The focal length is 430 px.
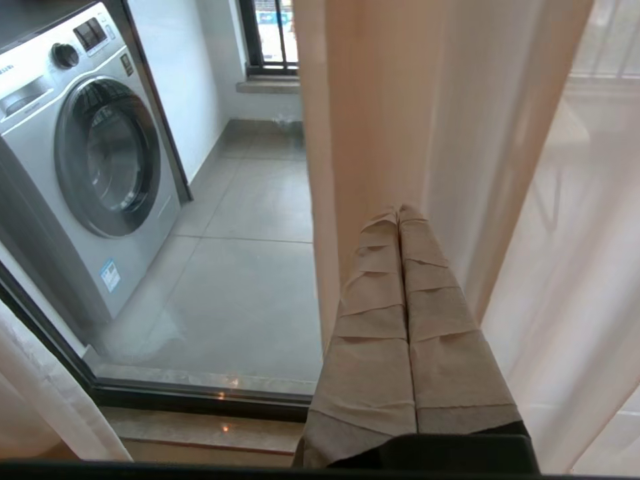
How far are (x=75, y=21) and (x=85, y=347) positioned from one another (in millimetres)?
864

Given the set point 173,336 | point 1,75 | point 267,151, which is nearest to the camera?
point 1,75

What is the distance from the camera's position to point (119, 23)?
4.194 ft

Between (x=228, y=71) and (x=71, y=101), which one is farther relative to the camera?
(x=228, y=71)

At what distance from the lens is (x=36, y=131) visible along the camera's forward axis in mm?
1049

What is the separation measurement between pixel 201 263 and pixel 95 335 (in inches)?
15.15

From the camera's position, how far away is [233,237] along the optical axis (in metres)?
1.61

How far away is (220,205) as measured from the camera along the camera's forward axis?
173.2 cm

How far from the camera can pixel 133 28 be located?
1.33 m

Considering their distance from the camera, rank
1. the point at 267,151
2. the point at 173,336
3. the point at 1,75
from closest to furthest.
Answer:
the point at 1,75 → the point at 173,336 → the point at 267,151

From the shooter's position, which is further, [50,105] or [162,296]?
[162,296]

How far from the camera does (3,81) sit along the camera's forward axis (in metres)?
0.98

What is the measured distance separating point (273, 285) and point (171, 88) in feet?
2.55

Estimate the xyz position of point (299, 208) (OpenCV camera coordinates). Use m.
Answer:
(-0.073, -0.119, 1.678)

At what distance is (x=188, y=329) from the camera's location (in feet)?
4.53

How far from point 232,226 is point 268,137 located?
0.54 m

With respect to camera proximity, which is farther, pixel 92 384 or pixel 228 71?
pixel 228 71

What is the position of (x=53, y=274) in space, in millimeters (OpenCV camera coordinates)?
(-686, 90, 1173)

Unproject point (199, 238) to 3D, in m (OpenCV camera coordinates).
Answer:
(-0.437, -0.003, 1.627)

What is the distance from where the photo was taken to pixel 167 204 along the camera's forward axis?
1586 mm

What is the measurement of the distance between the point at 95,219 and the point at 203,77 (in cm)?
80.6

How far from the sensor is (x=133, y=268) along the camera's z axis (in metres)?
1.45

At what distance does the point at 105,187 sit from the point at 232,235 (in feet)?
1.55
